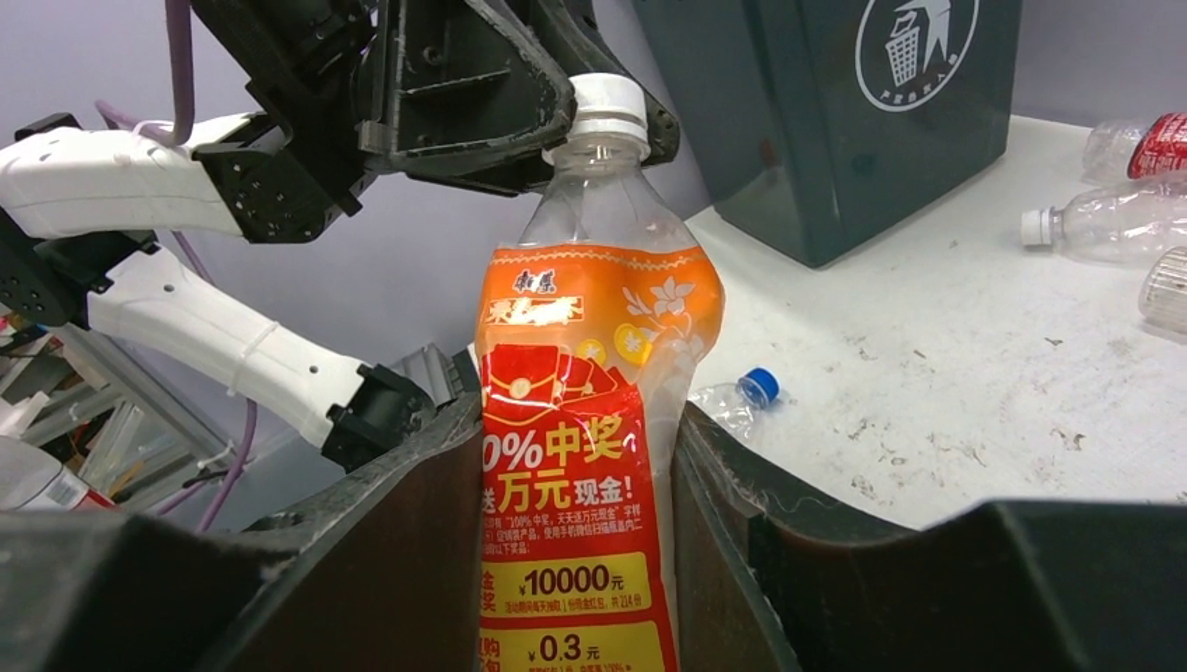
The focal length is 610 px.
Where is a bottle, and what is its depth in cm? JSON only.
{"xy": [1119, 224], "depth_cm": 48.2}
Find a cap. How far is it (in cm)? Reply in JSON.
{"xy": [1163, 290], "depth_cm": 41.7}
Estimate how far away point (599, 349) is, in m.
0.126
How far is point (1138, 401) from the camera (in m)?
0.400
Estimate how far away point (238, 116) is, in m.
0.357
